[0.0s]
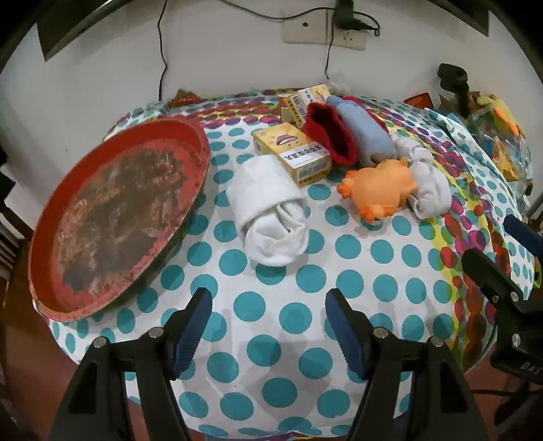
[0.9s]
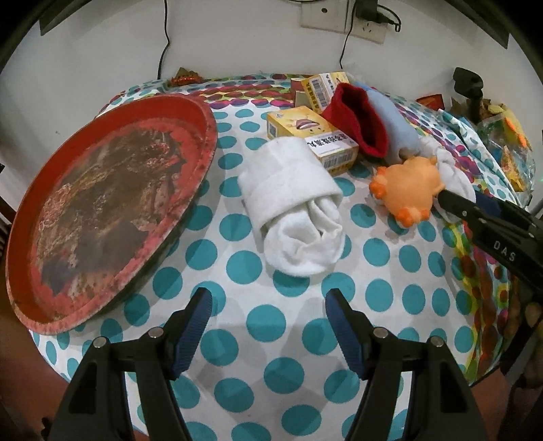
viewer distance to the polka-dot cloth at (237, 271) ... 13.8 cm
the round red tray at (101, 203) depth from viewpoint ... 16.9 cm
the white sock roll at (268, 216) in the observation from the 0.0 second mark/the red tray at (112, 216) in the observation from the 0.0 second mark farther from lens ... the red tray
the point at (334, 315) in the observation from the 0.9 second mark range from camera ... 9.9 cm
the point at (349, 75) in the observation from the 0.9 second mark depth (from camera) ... 28.7 cm
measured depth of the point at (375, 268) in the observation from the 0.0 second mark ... 16.1 cm
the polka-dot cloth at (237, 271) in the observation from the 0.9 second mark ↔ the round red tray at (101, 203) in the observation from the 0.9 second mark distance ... 17.0 cm
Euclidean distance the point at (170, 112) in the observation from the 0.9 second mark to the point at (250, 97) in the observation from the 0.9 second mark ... 12.2 cm
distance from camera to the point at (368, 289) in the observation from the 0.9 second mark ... 13.1 cm
